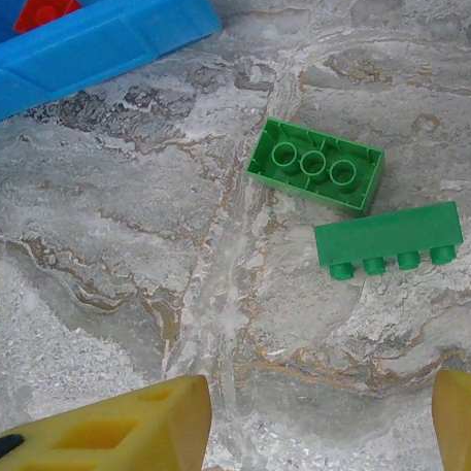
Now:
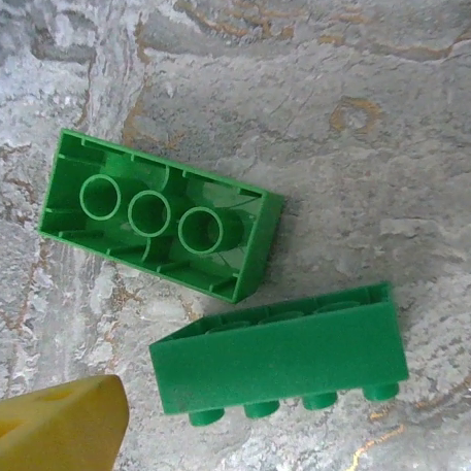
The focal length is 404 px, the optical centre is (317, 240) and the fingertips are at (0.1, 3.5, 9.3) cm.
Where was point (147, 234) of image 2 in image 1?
[310, 173]
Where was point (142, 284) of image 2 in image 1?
[288, 217]
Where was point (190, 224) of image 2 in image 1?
[335, 170]
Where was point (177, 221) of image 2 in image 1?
[327, 169]
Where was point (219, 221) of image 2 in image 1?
[354, 167]
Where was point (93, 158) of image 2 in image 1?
[281, 134]
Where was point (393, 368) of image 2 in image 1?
[453, 233]
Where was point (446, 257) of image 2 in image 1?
out of view
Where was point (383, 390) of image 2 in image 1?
[447, 249]
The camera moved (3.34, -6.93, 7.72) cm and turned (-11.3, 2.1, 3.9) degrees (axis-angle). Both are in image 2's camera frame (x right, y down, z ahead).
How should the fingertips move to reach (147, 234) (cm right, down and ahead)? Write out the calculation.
Match in image 1: (310, 173)
Lens distortion: small
Without the rotation = (310, 173) rotated by (11.3, -2.1, -3.9) degrees = (287, 88)
Disparity in y = 88 - 234 = -146 px
Pixels from centre = 88 - 240 = -152 px
Depth = (focal length × move down - pixels from centre × move ahead) / disparity = (404 × (-6.93) - (-152) × 7.72) / (-146) = (-2799.72 - (-1173.44)) / (-146) = -1626.28 / (-146) = 11.1 cm
Right of the camera = (x - centre x) × depth / focal length = (147 - 317) × 11.1 / 404 = -4.7 cm
Down from the camera = (y - centre y) × depth / focal length = (234 - 240) × 11.1 / 404 = -0.2 cm
Offset = (right, down, depth) - fingertips = (-4.7, -0.2, 11.1) - (0.1, 3.5, 9.3) = (-4.8, -3.7, 1.8) cm
Between the fingers? no
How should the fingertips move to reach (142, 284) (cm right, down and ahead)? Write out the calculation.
Match in image 1: (288, 217)
Lens distortion: small
Without the rotation = (288, 217) rotated by (11.3, -2.1, -3.9) degrees = (268, 138)
Disparity in y = 138 - 284 = -146 px
Pixels from centre = 138 - 240 = -102 px
Depth = (focal length × move down - pixels from centre × move ahead) / disparity = (404 × (-6.93) - (-102) × 7.72) / (-146) = (-2799.72 - (-787.44)) / (-146) = -2012.28 / (-146) = 13.8 cm
Right of the camera = (x - centre x) × depth / focal length = (142 - 317) × 13.8 / 404 = -6.0 cm
Down from the camera = (y - centre y) × depth / focal length = (284 - 240) × 13.8 / 404 = 1.5 cm
Offset = (right, down, depth) - fingertips = (-6.0, 1.5, 13.8) - (0.1, 3.5, 9.3) = (-6.1, -2.0, 4.5) cm
Between the fingers? no
